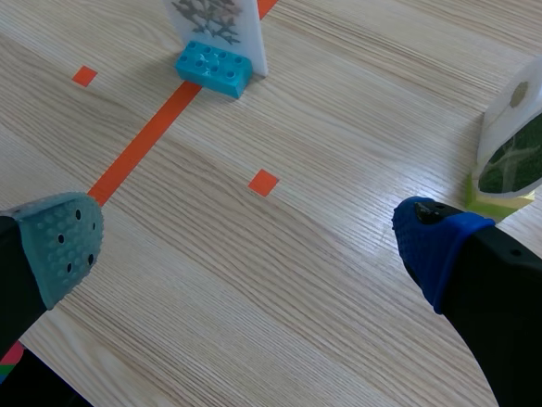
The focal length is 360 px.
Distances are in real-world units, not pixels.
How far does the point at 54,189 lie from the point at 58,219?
270 millimetres

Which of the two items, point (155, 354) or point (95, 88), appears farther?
point (95, 88)

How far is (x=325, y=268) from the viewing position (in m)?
0.29

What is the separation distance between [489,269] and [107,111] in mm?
358

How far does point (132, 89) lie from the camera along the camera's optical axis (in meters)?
0.36

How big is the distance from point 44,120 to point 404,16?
0.38 m

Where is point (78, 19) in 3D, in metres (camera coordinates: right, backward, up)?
(-0.210, -0.395, 0.200)

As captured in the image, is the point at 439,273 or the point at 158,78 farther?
the point at 158,78

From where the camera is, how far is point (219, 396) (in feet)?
0.86

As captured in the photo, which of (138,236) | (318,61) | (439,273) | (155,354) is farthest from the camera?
(318,61)

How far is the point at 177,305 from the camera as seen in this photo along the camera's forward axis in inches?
11.29

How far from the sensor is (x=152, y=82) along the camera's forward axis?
0.36 meters

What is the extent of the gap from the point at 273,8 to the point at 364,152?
0.19 meters

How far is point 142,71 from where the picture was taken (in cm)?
36.5

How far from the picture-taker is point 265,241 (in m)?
0.30

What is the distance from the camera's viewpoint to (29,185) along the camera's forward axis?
0.33m

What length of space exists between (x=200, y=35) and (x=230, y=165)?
0.12 metres

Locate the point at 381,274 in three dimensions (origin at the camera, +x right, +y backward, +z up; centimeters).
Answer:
(8.7, -28.4, -5.6)

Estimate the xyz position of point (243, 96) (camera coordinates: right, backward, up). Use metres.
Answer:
(-0.026, -0.348, 0.102)

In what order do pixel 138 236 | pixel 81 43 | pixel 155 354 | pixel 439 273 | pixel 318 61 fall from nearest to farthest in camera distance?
1. pixel 439 273
2. pixel 155 354
3. pixel 138 236
4. pixel 318 61
5. pixel 81 43

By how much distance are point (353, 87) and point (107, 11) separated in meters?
0.28

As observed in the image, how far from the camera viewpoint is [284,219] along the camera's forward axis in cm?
30.4
